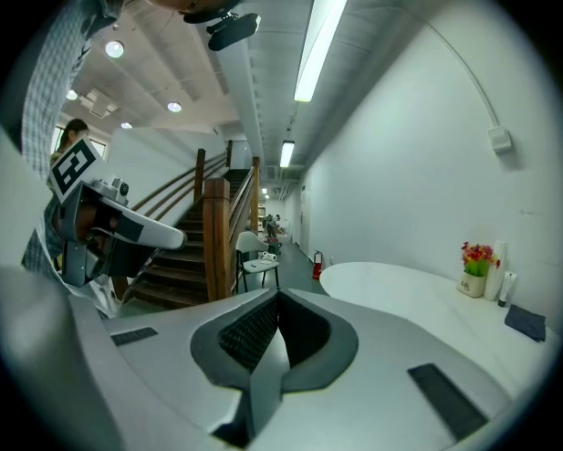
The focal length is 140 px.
What is the true 3D distance from point (189, 172) to point (383, 278), in m?
Approx. 3.31 m
What distance is point (331, 169) from the camera at, in m?
Approx. 1.79 m
how much behind point (338, 131) is point (205, 120)
Answer in m.
Approx. 2.42 m
Tell me the distance between the camera and point (383, 278). Answer in m.
Approx. 0.51 m
Between point (189, 172) and point (200, 276), what's closest to the camera?
Point (200, 276)
How far from the camera would you say point (247, 262) is, in m?
Approx. 1.59 m
